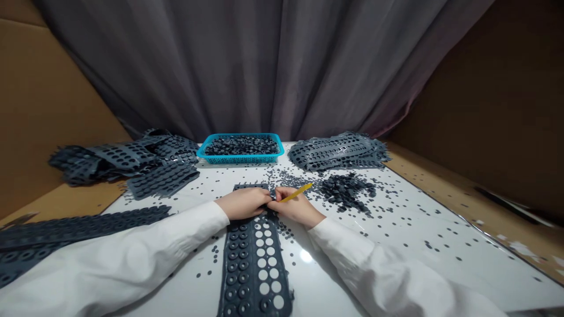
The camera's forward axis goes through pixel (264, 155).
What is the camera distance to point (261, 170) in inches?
17.62

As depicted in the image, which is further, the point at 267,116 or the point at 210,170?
the point at 267,116

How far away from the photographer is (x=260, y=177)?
1.369 ft

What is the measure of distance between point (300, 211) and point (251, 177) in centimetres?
20.5

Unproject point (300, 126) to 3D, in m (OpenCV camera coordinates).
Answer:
(0.152, -0.166, 0.587)

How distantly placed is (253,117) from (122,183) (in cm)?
47.9

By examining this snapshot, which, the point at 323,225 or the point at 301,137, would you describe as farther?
the point at 301,137

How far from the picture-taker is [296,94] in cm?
45.6

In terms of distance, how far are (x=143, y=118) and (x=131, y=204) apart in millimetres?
428

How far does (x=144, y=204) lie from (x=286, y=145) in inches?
20.32

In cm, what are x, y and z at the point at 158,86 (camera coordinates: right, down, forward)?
(-32.7, -28.2, 42.2)

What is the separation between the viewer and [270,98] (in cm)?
45.8

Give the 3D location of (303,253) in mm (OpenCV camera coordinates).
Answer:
(67, 231, 244)

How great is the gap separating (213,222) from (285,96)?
488 millimetres

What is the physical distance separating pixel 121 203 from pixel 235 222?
29.2cm

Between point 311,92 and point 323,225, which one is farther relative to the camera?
point 311,92

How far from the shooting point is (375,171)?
453 millimetres

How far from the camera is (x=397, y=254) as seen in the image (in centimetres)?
19.0

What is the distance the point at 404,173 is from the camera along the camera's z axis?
17.24 inches

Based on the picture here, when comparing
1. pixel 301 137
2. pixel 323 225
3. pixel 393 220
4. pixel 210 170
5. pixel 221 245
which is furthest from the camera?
pixel 301 137

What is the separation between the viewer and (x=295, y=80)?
415mm

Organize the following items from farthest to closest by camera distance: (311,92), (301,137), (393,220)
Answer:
(301,137), (311,92), (393,220)

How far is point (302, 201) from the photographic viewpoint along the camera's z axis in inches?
10.25
